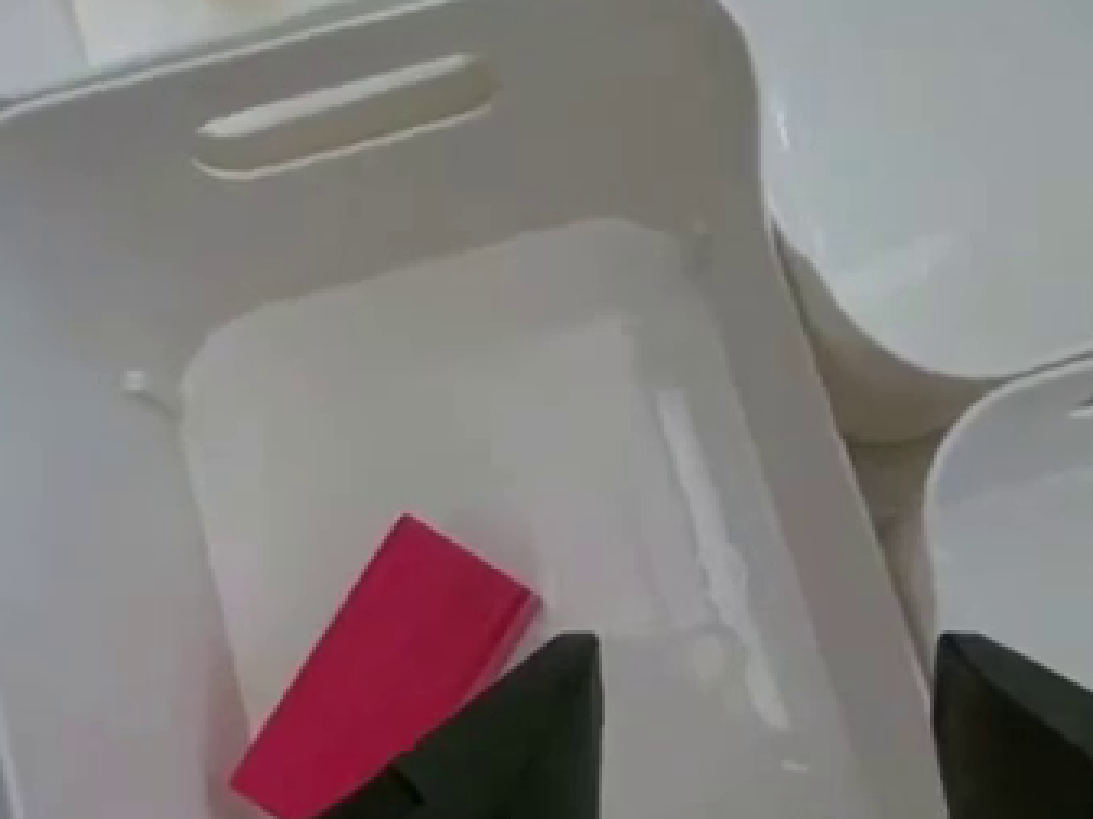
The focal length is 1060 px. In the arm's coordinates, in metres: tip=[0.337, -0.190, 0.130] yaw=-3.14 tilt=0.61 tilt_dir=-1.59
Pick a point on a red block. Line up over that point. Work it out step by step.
Red block: pixel (382, 667)
Going straight down, the gripper lands at: (712, 730)
Offset right in the image ≈ -0.064 m
Offset up in the image ≈ 0.009 m
Image right, in the arm's axes = (cos(yaw), sin(yaw)) = (cos(-3.14), sin(-3.14)) = (-1.000, -0.002)
Image up, in the arm's axes = (-sin(yaw), cos(yaw)) = (0.002, -1.000)
Move = offset right × image right + offset up × image up = -0.064 × (-1.000, -0.002) + 0.009 × (0.002, -1.000) = (0.064, -0.009) m
Target = tip + move = (0.337, -0.190) + (0.064, -0.009) = (0.401, -0.199) m
Length of the move = √(0.064² + (-0.009)²) = 0.065 m
Already lined up (within 0.02 m)? 0.065 ≥ 0.02, so no
